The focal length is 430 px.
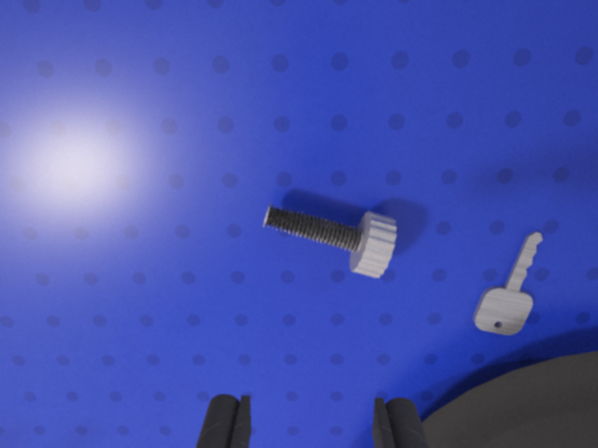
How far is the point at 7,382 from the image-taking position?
247mm

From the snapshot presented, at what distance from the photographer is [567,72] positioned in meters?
0.182

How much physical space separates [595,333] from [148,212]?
24.1 centimetres

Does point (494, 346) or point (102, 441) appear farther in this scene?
point (102, 441)

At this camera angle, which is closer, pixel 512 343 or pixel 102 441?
pixel 512 343

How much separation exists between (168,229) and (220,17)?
0.100 m

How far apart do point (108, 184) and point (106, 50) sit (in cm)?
6.0

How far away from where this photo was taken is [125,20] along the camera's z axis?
17.9 centimetres

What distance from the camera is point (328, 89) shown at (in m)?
0.187

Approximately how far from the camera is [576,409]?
0.238 meters

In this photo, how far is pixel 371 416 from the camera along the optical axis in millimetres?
249

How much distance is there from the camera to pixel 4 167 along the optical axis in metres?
0.202

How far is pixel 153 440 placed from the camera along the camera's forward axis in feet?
0.852

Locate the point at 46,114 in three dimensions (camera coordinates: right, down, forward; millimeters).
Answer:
(-115, -50, 193)

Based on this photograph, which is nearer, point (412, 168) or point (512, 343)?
point (412, 168)

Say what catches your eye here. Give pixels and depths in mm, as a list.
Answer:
- key (508, 296): 216 mm
- bolt (362, 241): 190 mm

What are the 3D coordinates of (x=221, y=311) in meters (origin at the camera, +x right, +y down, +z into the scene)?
(-0.041, 0.047, 0.227)

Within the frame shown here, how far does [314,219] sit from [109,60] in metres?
0.113
